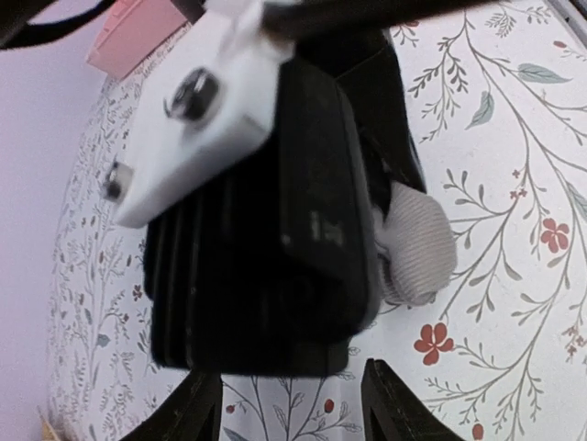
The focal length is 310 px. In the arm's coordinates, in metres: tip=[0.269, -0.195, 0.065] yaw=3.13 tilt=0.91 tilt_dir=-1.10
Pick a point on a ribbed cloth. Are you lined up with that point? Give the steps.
Ribbed cloth: at (416, 247)
Spot straight below the gripper: (358, 353)
Offset right in the picture ≈ 0.038 m
Offset up in the picture ≈ 0.043 m
Picture right, in the arm's axes = (cos(yaw), sin(yaw)) = (cos(3.13), sin(3.13)) = (-1.000, 0.012)
Picture up, in the arm's axes = (-sin(yaw), cos(yaw)) = (-0.012, -1.000)
Move = offset right · picture right + offset up · picture up = 0.038 · (-1.000, 0.012) + 0.043 · (-0.012, -1.000) = (-0.039, -0.043) m
New position = tip + move = (0.269, -0.195) + (-0.039, -0.043) = (0.230, -0.238) m
Length of the move = √((-0.039)² + (-0.043)²) = 0.058 m
Lined up (within 0.02 m)? 0.058 ≥ 0.02, so no
